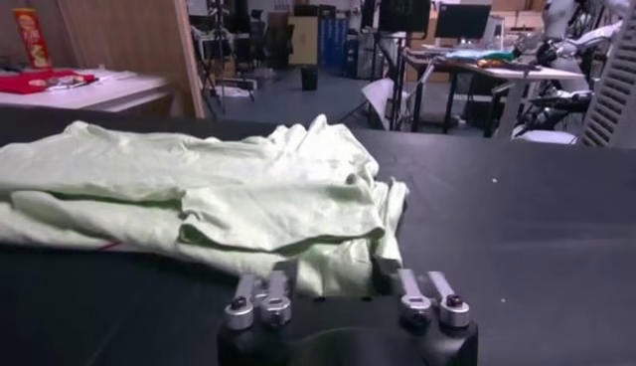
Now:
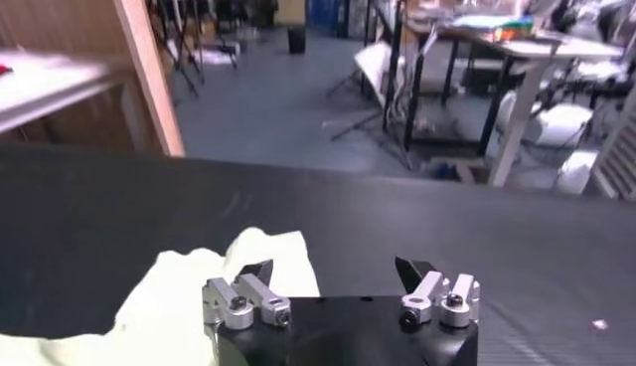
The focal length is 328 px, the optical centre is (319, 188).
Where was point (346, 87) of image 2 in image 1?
[354, 116]
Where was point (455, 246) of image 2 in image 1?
[419, 155]
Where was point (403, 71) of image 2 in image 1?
[407, 102]
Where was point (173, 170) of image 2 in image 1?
[234, 125]
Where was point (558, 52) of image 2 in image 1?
[530, 73]
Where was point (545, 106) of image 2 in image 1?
[529, 128]
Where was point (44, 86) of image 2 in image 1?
[122, 89]
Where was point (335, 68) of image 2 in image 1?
[344, 101]
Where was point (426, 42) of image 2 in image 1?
[425, 71]
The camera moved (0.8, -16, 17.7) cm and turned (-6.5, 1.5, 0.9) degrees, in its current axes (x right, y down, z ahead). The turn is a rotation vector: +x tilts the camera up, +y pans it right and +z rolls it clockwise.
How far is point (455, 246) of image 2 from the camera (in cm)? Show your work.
Same point in image 1: (419, 155)
Lens distortion: small
Without the rotation = (419, 155) rotated by (6.5, -1.5, -0.9) degrees = (411, 116)
Parallax in y = 116 - 246 = -130 px
Pixels from centre = 116 - 188 = -72 px
Depth = (focal length * move down - pixels from centre * move ahead) / parallax = (328 * (-16) - (-72) * 17.7) / (-130) = (-5248 - (-1274.4)) / (-130) = -3973.6 / (-130) = 30.6 cm
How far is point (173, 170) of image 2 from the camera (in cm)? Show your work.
Same point in image 1: (234, 125)
Lens distortion: small
Without the rotation = (234, 125) rotated by (6.5, -1.5, -0.9) degrees = (221, 86)
Parallax in y = 86 - 170 = -84 px
Pixels from centre = 86 - 188 = -102 px
Depth = (focal length * move down - pixels from centre * move ahead) / parallax = (328 * (-16) - (-102) * 17.7) / (-84) = (-5248 - (-1805.4)) / (-84) = -3442.6 / (-84) = 41.0 cm
